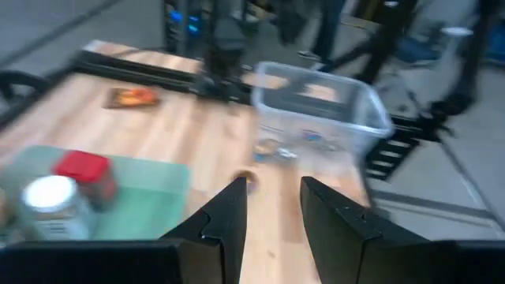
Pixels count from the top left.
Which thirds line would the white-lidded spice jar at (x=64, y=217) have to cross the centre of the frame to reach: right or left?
right
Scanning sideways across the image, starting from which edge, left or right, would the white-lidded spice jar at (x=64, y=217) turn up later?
right
